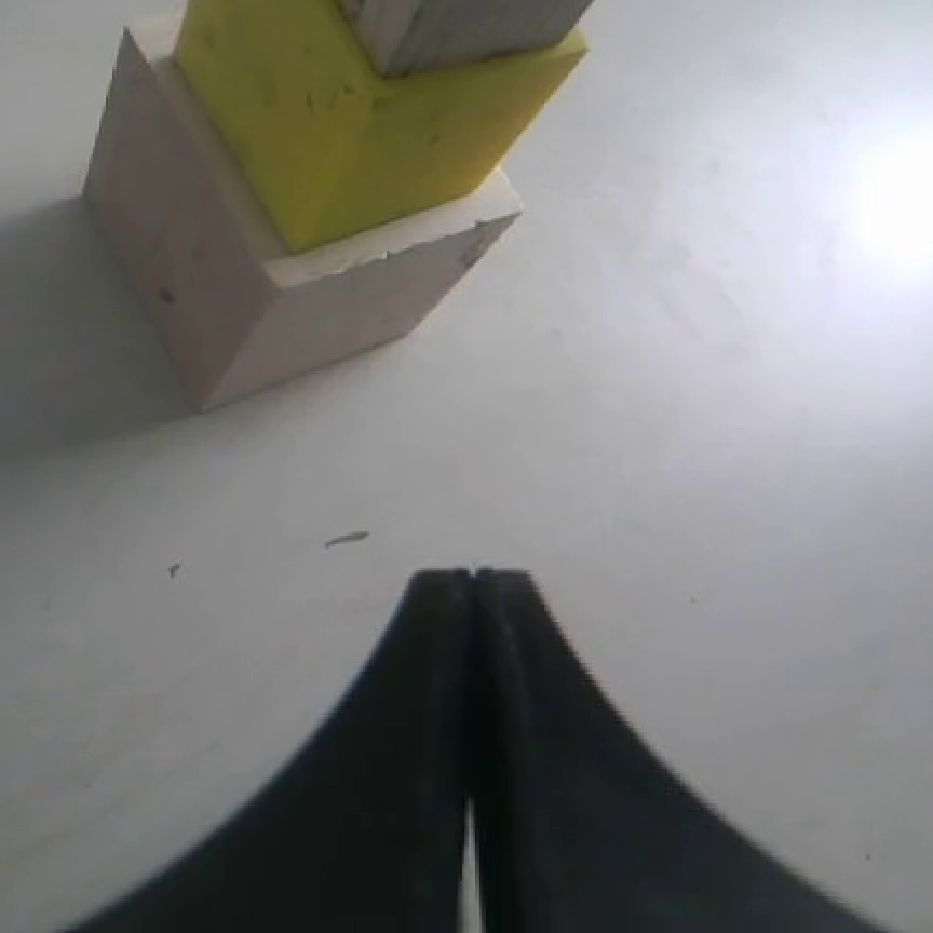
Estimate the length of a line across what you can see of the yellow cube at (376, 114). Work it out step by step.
Actual size ≈ 8.2 cm
Edge pixels: (181, 26), (494, 167)
Size in the image = sqrt((494 - 181)^2 + (167 - 26)^2) = 343 px
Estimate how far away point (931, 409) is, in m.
0.462
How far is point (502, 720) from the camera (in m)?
0.085
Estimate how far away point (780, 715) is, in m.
0.361
